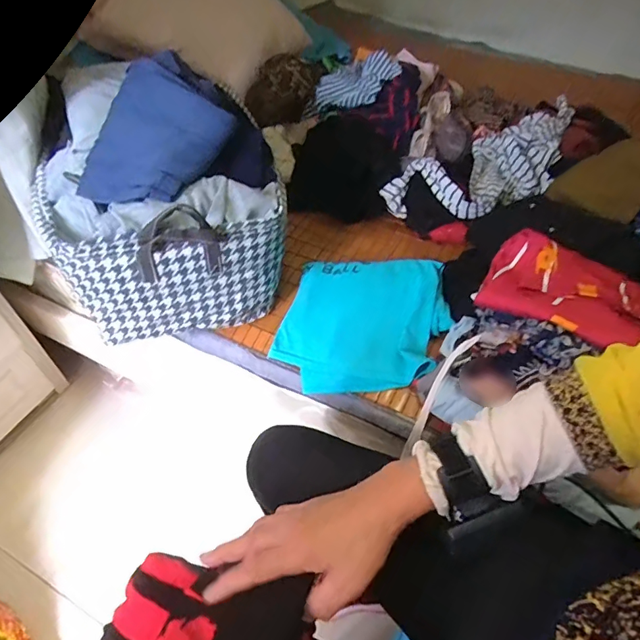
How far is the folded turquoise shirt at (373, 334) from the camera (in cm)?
73.4
